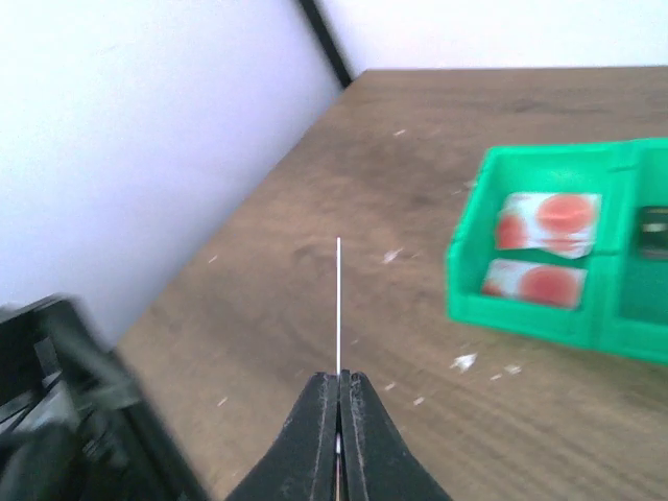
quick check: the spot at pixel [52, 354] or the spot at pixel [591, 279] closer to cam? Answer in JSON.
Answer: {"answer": "spot at pixel [52, 354]"}
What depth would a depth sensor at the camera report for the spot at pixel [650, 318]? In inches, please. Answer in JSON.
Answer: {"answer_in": 13.2}
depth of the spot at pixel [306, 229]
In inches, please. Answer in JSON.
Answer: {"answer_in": 24.2}
